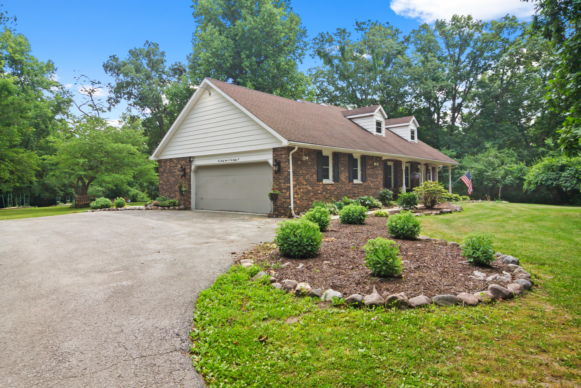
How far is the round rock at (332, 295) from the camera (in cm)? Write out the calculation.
Opposite edges: (319, 297), (341, 293)
Physical span ~ 27.6 cm
Apparent span = sqrt((341 - 319)**2 + (297 - 293)**2) = 22 px
Focal length ~ 320 px
Depth = focal length * physical span / apparent span = 320 * 27.6 / 22 = 401.5 cm
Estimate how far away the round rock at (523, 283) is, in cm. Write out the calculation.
Opposite edges: (514, 280), (529, 288)
Physical span ~ 23.9 cm
Apparent span = sqrt((529 - 514)**2 + (288 - 280)**2) = 17 px
Depth = focal length * physical span / apparent span = 320 * 23.9 / 17 = 449.9 cm
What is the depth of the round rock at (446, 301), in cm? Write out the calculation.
Opposite edges: (431, 300), (457, 300)
Physical span ~ 31.5 cm
Apparent span = 457 - 431 = 26 px
Depth = focal length * physical span / apparent span = 320 * 31.5 / 26 = 387.7 cm
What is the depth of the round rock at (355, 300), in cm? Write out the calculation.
Opposite edges: (344, 300), (363, 300)
Physical span ~ 23.2 cm
Apparent span = 363 - 344 = 19 px
Depth = focal length * physical span / apparent span = 320 * 23.2 / 19 = 390.7 cm
